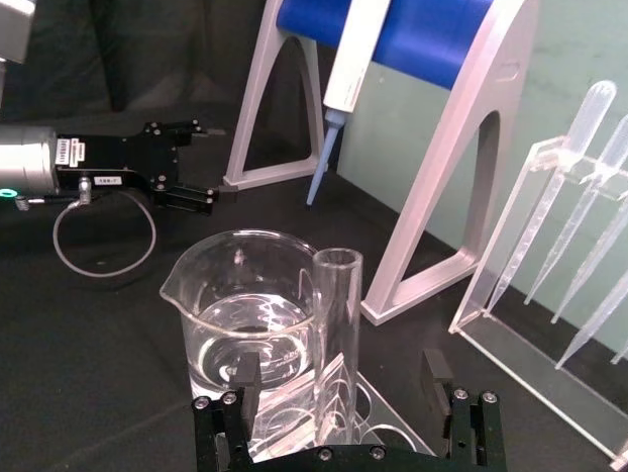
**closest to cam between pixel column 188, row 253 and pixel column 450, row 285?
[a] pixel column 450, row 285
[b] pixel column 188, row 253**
b

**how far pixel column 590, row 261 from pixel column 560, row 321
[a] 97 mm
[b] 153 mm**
b

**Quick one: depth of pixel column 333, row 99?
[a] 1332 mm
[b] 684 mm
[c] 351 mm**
c

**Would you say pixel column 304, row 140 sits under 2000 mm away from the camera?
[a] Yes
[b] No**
a

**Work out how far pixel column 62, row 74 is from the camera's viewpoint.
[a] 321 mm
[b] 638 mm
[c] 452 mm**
b

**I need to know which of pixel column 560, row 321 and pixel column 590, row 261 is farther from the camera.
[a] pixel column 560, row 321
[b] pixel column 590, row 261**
a

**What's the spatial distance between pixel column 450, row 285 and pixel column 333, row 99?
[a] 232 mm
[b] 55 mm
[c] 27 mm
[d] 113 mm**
a

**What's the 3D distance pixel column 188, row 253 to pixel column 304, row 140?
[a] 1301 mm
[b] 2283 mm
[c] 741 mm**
c

